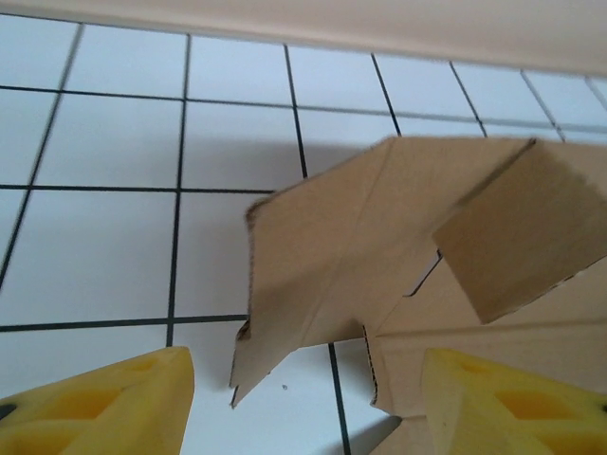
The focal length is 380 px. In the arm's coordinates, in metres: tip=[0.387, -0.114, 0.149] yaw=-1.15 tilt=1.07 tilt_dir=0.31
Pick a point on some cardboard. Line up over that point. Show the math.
Cardboard: pixel (513, 209)
Spot straight below the gripper: (255, 428)
Offset right in the picture ≈ 0.071 m
Offset up in the picture ≈ 0.054 m
Picture right, in the arm's axes = (cos(yaw), sin(yaw)) = (cos(-1.15), sin(-1.15)) = (0.408, -0.913)
Picture up, in the arm's axes = (-sin(yaw), cos(yaw)) = (0.913, 0.408)
Move = offset right · picture right + offset up · picture up = 0.071 · (0.408, -0.913) + 0.054 · (0.913, 0.408) = (0.078, -0.043) m
Goal = tip + move = (0.387, -0.114) + (0.078, -0.043) = (0.465, -0.157) m
Length of the move = √(0.078² + (-0.043)²) = 0.089 m
Lined up already (within 0.02 m)? 0.089 ≥ 0.02, so no
